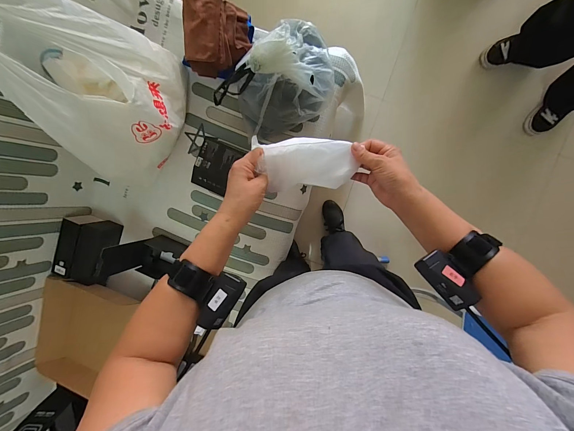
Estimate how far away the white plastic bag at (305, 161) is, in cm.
39.4
